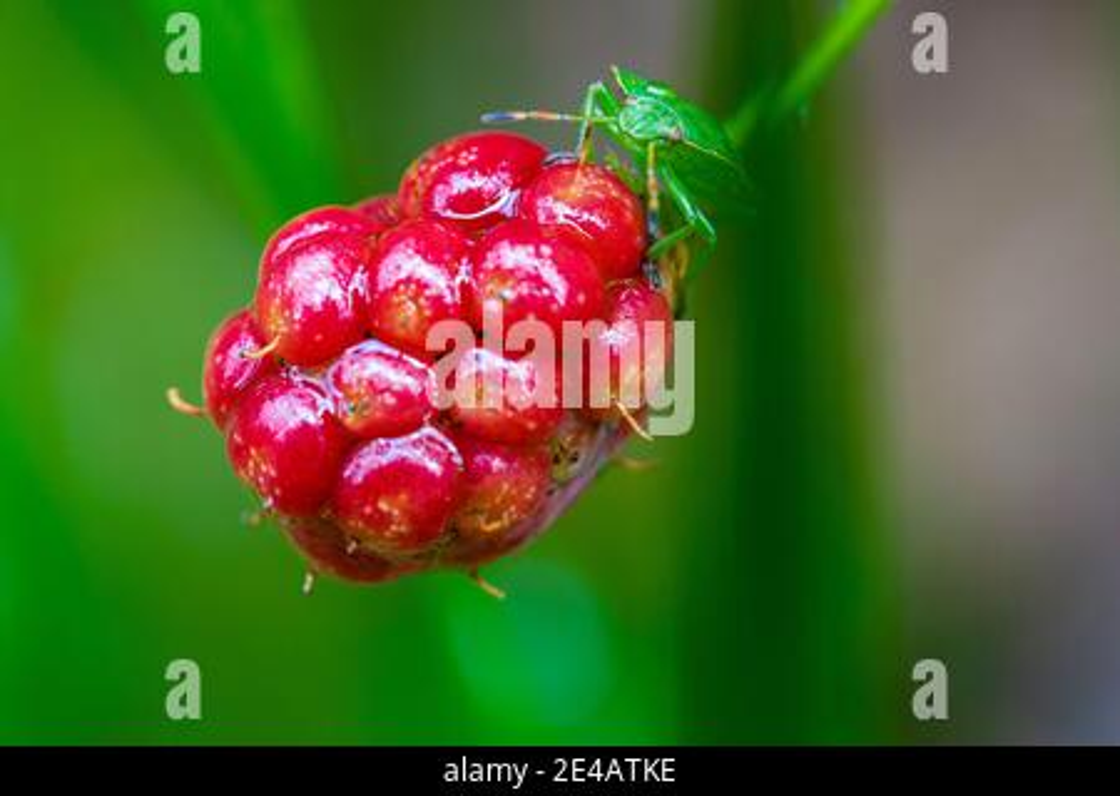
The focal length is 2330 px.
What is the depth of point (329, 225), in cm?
8.7
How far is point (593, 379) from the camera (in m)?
0.086
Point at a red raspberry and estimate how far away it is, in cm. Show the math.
Location: (379, 371)
Edge pixels: (275, 516), (618, 182)
Size in pixels = sqrt((618 - 275)**2 + (516 - 182)**2) = 479 px
Actual size ~ 1.8 cm
Distance from the camera = focal length * actual size / size in pixels = 2330 * 1.8 / 479 = 8.8 cm
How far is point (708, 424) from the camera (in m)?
0.109
